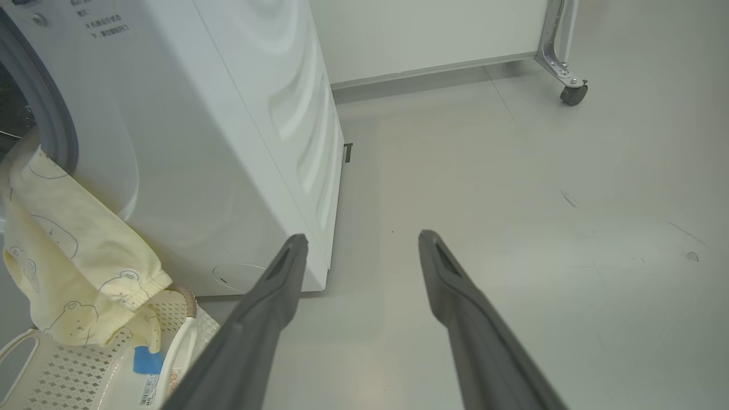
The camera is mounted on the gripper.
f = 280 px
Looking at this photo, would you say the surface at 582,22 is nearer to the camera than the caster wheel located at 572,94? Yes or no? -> No
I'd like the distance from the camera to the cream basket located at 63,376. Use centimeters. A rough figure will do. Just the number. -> 40
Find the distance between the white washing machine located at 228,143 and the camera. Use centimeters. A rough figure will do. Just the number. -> 24
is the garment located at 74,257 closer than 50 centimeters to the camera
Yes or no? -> Yes
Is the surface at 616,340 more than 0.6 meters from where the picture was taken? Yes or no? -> No
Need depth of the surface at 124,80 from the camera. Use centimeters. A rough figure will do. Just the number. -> 20
